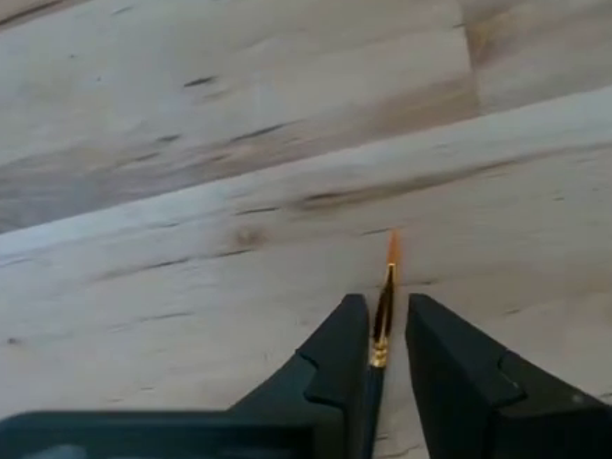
**Question:** Work out how far the point at 353,297 is from the camera's viewpoint.
**Answer:** I'd say 9.8 centimeters.

**Question:** Check if the point at 611,108 is closer to camera than the point at 180,274. True or false?
**Answer:** true

**Question:** Depth estimate for the point at 357,94, please.
**Answer:** I'd estimate 8.7 centimeters.

**Question:** At what distance from the camera does the point at 437,242 appear?
**Answer:** The camera is 9.1 centimeters from the point at 437,242.

**Question:** need distance the point at 357,94 to the point at 437,242
**Answer:** That's roughly 3.4 centimeters.

